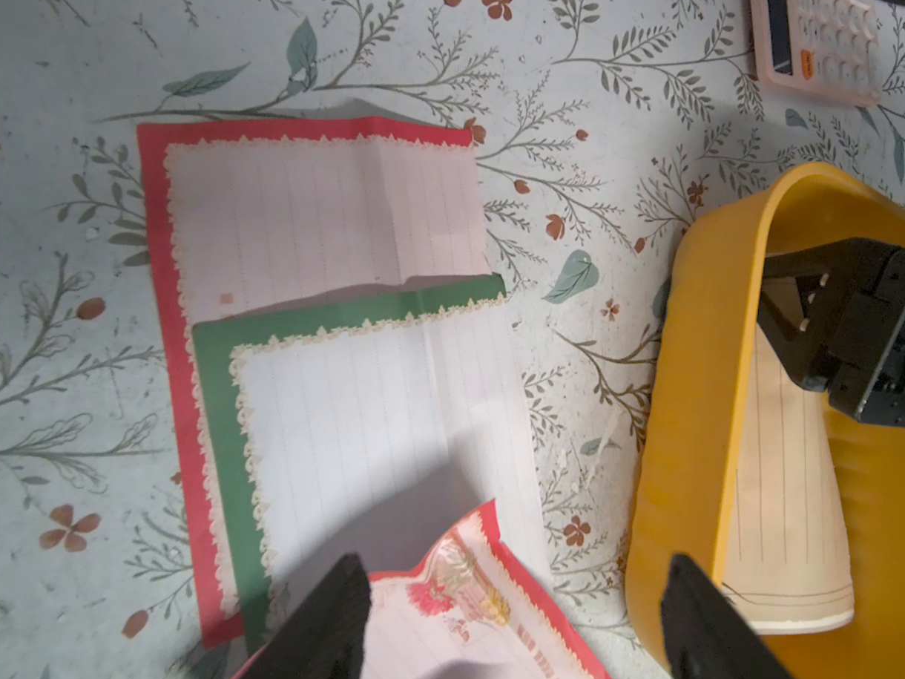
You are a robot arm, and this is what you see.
### If the image were cropped to keep only x >= width / 2, would the pink calculator be cut out?
No.

### Reading the photo right to left like a line of Arabic text, do you come to the pink calculator after or before the photo's centre?
Before.

